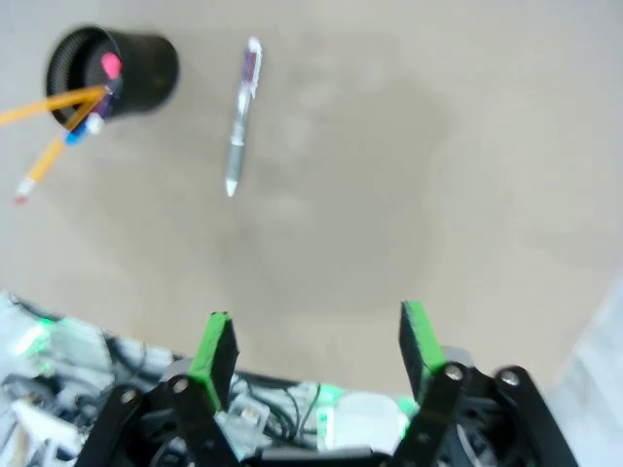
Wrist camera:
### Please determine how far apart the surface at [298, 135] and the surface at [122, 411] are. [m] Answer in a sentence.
I get 0.267 metres.

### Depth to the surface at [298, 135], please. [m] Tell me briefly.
Roughly 0.304 metres from the viewpoint.

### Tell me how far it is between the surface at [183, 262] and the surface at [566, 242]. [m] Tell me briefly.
Estimated: 0.429 metres.

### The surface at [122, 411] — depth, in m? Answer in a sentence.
The depth is 0.081 metres.

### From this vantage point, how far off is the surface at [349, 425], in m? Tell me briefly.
Estimated at 0.574 metres.

